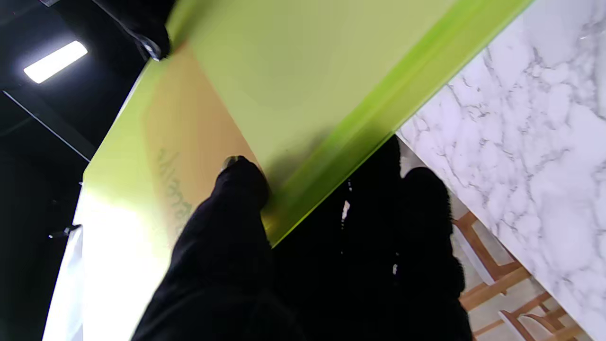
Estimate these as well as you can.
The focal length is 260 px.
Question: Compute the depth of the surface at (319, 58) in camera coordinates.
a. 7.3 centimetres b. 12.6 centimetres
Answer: b.

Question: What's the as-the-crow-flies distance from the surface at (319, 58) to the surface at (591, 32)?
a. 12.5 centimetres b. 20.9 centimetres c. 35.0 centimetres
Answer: b.

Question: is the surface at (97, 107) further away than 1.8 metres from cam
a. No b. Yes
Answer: b.

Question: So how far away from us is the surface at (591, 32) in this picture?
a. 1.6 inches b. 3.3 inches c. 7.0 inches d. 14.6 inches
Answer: c.

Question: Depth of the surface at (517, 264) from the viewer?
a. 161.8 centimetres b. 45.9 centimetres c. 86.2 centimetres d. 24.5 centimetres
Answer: b.

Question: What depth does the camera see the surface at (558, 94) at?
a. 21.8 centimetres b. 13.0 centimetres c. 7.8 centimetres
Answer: a.

